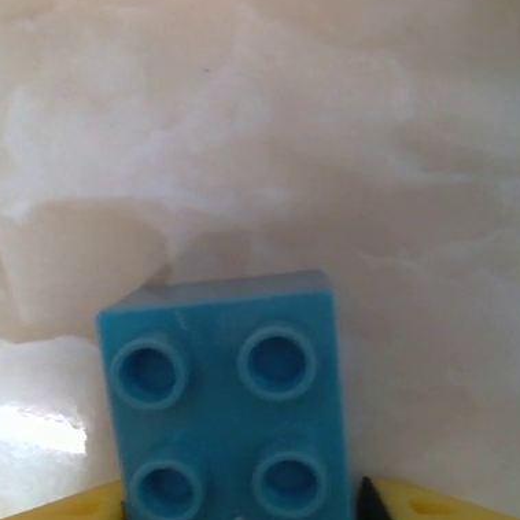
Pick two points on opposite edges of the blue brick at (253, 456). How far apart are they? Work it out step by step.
True size ≈ 3.1 cm
Endpoints: (122, 470), (343, 448)
Size in the image = √((343 - 122)² + (470 - 448)²) = 222 px
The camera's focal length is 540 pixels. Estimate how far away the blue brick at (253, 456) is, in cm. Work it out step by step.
Distance from the camera = focal length · true size / size in the image = 540 · 3.1 / 222 = 7.5 cm
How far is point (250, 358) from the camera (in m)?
0.070
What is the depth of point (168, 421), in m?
0.073
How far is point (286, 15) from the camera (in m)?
0.080
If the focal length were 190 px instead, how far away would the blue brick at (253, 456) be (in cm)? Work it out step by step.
Distance from the camera = focal length · true size / size in the image = 190 · 3.1 / 222 = 2.7 cm
